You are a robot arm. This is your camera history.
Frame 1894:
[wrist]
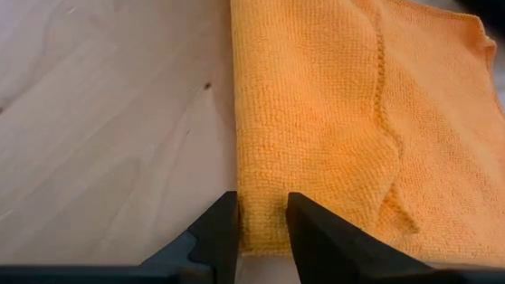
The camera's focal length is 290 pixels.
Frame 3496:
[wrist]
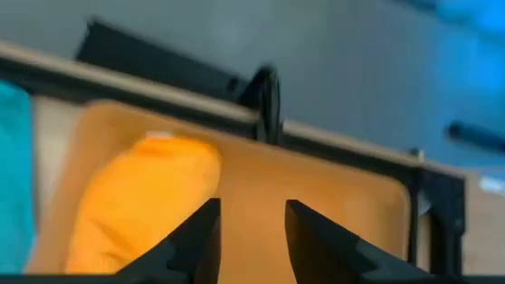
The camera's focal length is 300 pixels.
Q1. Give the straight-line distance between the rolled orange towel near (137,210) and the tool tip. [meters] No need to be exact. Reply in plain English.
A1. Distance is 0.15 m.

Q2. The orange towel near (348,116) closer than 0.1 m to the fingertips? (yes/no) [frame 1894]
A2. Yes

